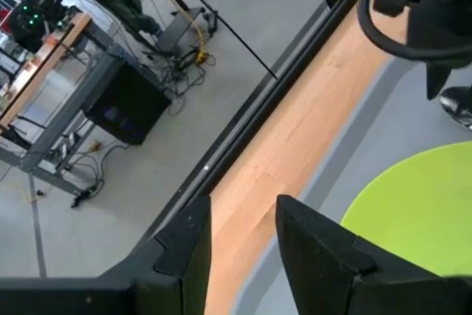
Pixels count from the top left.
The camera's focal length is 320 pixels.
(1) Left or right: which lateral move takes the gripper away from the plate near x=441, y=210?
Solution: Left.
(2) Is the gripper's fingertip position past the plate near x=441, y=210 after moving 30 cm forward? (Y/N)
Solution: Y.
